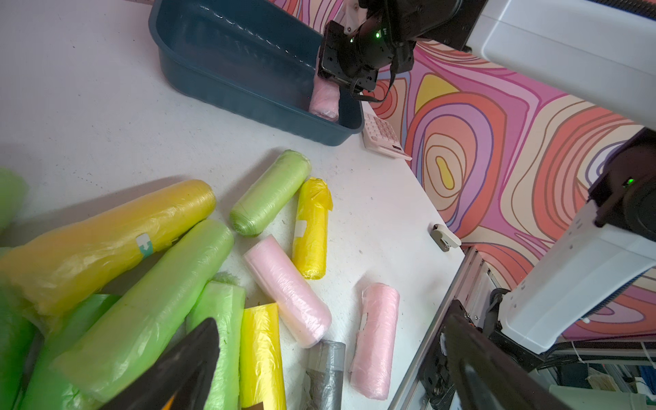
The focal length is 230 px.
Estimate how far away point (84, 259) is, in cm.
17.3
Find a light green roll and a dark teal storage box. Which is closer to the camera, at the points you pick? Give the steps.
Light green roll: at (256, 209), depth ≈ 28.9 cm
Dark teal storage box: at (237, 52), depth ≈ 44.4 cm
Compare the depths: 28.9 < 44.4
Answer: light green roll
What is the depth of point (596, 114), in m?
0.419
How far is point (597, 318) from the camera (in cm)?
52.5
